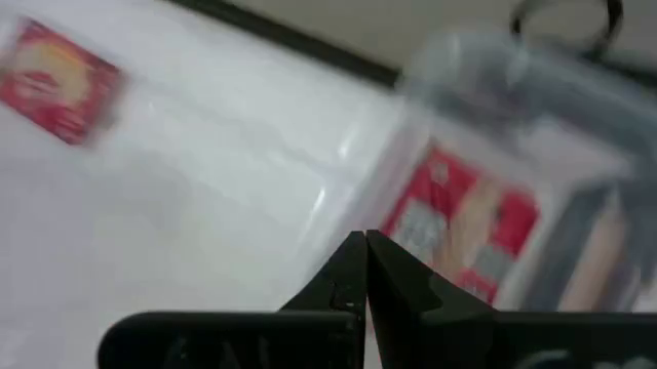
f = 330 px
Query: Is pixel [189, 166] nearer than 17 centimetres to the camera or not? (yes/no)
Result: No.
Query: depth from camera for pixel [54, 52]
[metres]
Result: About 0.386 metres.
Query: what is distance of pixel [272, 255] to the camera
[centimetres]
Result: About 33.0 centimetres.
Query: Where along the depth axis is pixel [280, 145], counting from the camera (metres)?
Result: About 0.344 metres.
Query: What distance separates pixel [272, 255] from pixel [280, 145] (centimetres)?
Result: About 11.3 centimetres.
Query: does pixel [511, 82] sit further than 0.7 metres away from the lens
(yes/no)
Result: No.
